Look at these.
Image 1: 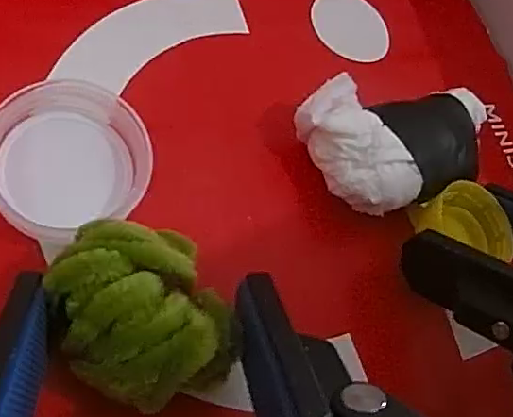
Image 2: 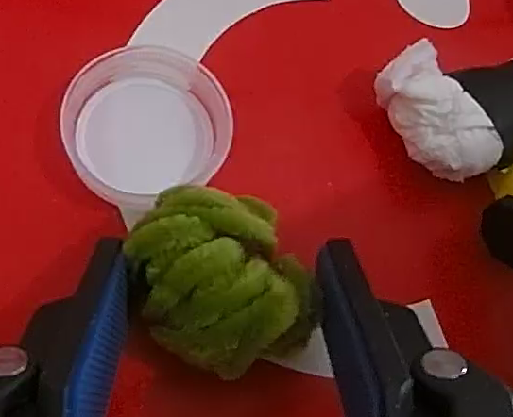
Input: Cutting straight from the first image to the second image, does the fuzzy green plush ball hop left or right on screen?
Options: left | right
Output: right
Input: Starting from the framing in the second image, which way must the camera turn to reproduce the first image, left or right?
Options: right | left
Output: right
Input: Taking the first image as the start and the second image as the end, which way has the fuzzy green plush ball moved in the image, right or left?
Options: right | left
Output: right
